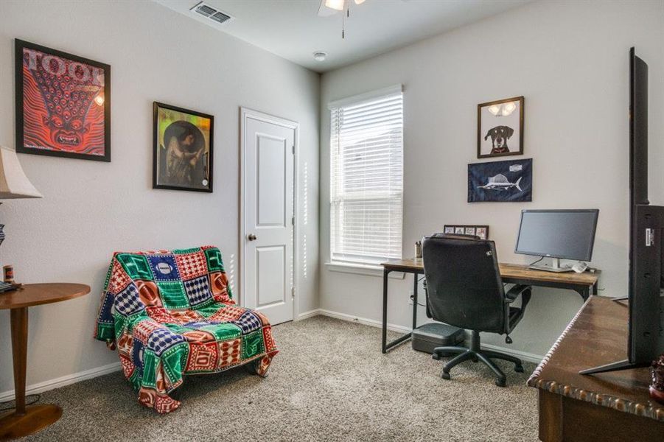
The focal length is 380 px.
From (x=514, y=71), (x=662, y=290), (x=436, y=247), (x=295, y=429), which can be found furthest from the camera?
(x=514, y=71)

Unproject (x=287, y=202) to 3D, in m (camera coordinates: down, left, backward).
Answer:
(-0.20, 0.49, -4.17)

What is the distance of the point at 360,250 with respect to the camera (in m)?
4.21

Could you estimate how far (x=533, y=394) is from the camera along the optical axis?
7.99ft

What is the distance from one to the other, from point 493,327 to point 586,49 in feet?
7.04

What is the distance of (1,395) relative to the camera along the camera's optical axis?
2.37 m

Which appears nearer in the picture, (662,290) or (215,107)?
(662,290)

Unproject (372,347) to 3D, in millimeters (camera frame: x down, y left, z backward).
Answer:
(1109, -356, -3379)

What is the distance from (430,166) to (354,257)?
131 centimetres

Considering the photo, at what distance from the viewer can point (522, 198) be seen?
311 cm

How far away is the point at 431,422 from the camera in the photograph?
2131 millimetres

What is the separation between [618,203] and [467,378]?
5.34 feet

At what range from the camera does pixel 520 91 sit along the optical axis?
3.14 meters

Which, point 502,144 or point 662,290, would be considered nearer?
point 662,290

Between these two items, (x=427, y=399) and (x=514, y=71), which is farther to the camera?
(x=514, y=71)

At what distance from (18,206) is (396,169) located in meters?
3.04

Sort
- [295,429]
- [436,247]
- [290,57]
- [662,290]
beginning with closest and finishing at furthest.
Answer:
[662,290] → [295,429] → [436,247] → [290,57]

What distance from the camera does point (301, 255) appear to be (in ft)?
14.2

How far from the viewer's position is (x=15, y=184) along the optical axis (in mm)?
2025

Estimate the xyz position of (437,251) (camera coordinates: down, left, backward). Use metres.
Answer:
(0.20, -0.71, -2.58)

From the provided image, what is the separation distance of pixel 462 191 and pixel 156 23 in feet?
9.54

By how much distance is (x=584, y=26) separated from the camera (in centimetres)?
284

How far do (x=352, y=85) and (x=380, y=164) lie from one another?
0.98m
